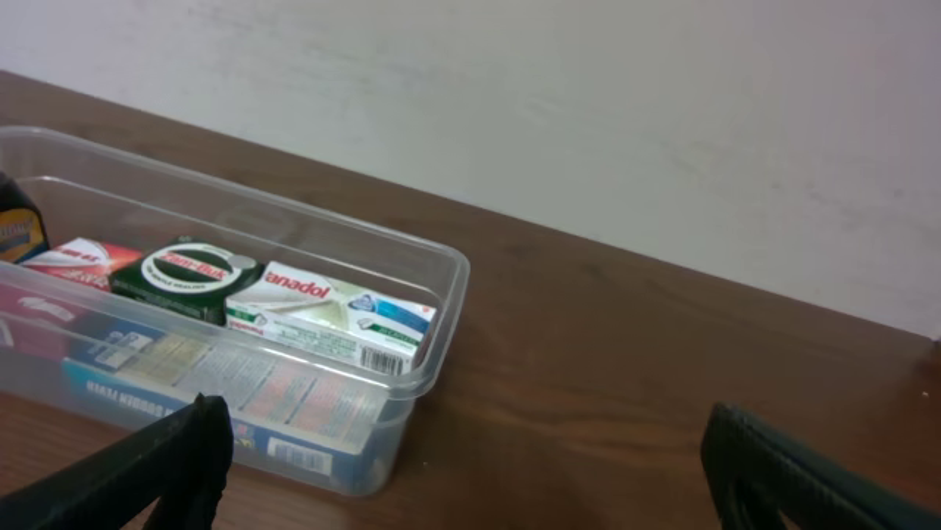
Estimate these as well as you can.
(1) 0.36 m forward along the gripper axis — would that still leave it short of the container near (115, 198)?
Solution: No.
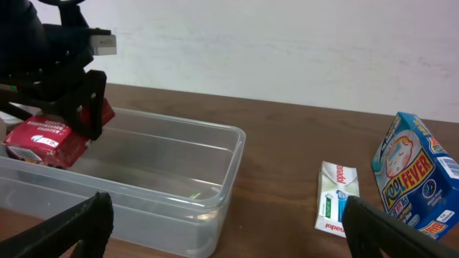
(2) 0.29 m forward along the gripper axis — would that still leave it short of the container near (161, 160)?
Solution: No.
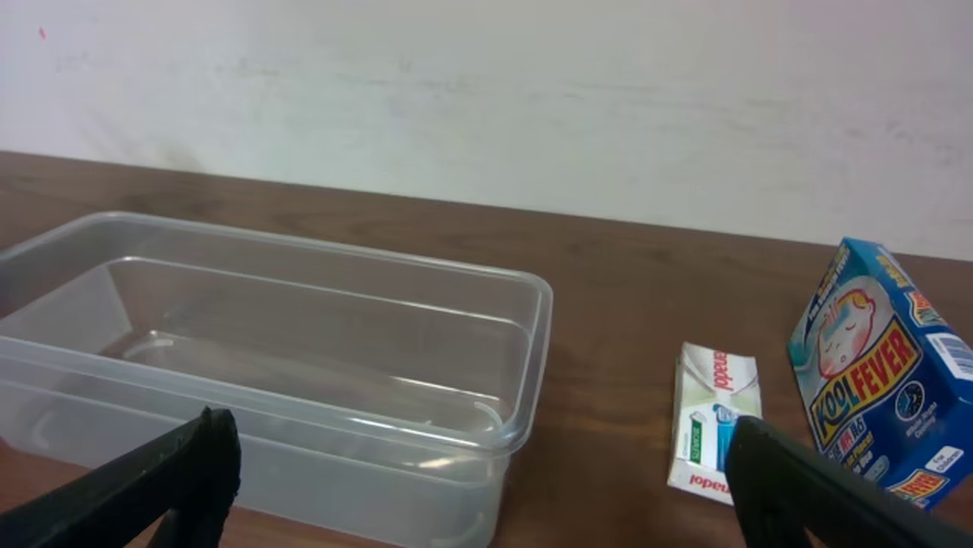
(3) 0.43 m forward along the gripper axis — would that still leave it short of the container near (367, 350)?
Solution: No.
